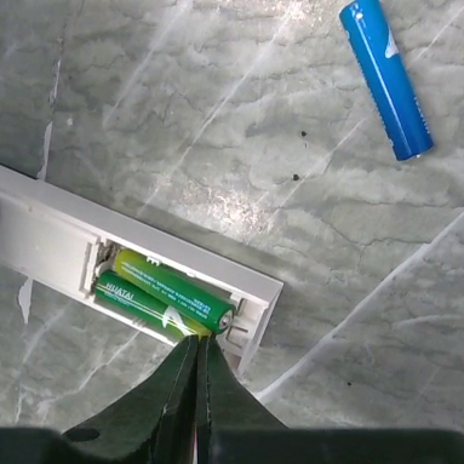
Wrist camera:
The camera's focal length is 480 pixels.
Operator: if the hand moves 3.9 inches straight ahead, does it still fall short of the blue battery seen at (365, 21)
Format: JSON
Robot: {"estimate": false}
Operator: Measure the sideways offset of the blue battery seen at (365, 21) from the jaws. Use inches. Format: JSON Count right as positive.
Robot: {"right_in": 1.7}
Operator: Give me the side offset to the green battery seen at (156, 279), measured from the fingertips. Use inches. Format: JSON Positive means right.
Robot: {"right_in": -0.5}
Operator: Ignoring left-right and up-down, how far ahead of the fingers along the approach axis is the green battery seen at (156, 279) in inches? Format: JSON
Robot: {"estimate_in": 0.7}
